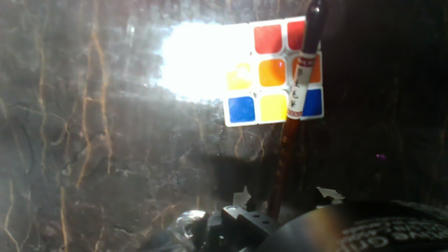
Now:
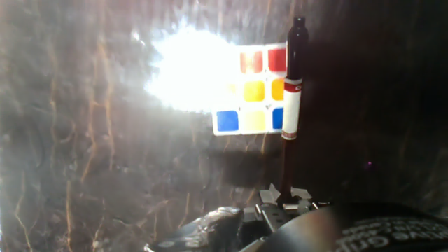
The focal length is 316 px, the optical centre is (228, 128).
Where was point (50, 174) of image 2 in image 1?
[42, 181]
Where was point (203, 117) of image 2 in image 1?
[211, 109]
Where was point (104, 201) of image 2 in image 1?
[103, 209]
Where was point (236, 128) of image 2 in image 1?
[252, 117]
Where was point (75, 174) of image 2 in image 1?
[69, 180]
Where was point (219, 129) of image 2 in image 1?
[231, 120]
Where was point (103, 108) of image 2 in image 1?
[98, 104]
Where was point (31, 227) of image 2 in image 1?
[22, 241]
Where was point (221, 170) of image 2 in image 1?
[233, 168]
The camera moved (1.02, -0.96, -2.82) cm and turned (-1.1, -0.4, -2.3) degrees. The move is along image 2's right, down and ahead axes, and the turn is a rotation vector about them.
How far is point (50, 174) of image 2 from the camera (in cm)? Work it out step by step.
Match in image 1: (42, 181)
Lens distortion: small
Corrected for the turn = (42, 181) rotated by (1.1, 0.4, 2.3) degrees = (44, 167)
Shift in y = 167 − 174 = -7 px, too small to triangulate
Depth by eye ≈ 28.1 cm
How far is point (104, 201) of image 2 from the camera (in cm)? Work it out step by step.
Match in image 1: (103, 209)
Lens distortion: small
Corrected for the turn = (103, 209) rotated by (1.1, 0.4, 2.3) degrees = (103, 197)
Shift in y = 197 − 201 = -4 px, too small to triangulate
Depth by eye ≈ 28.5 cm
